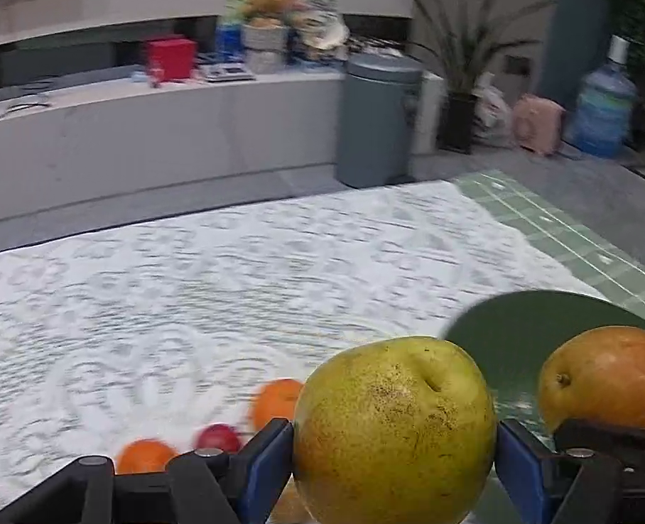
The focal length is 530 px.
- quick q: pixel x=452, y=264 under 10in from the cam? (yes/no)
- no
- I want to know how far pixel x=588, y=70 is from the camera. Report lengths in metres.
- 2.359m
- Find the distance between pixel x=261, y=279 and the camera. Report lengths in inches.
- 19.1in
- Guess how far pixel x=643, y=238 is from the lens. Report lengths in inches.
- 60.9in
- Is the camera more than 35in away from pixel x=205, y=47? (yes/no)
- yes
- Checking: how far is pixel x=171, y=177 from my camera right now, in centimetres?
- 159.8cm
